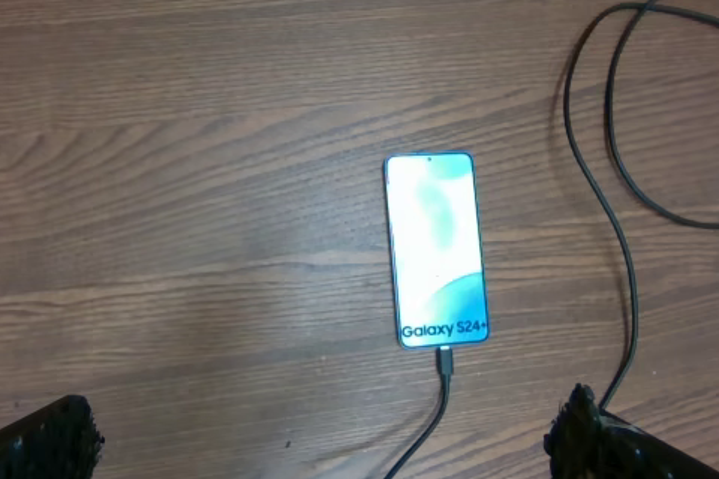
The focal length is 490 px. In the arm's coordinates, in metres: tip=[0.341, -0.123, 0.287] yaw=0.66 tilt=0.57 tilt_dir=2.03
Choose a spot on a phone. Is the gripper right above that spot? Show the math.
Phone: at (430, 178)
Spot straight below the gripper: (285, 333)
Offset right in the image ≈ 0.117 m
Offset up in the image ≈ 0.127 m
Image right, in the arm's axes = (cos(yaw), sin(yaw)) = (cos(0.66), sin(0.66)) = (0.790, 0.613)
Image up, in the arm's axes = (-sin(yaw), cos(yaw)) = (-0.613, 0.790)
Move = offset right * image right + offset up * image up = 0.117 * (0.790, 0.613) + 0.127 * (-0.613, 0.790) = (0.015, 0.172) m
Goal = tip + move = (0.341, -0.123) + (0.015, 0.172) = (0.356, 0.049) m
Distance to move = sqrt(0.015^2 + 0.172^2) = 0.173 m
Lined up (within 0.02 m)? 0.173 >= 0.02, so no
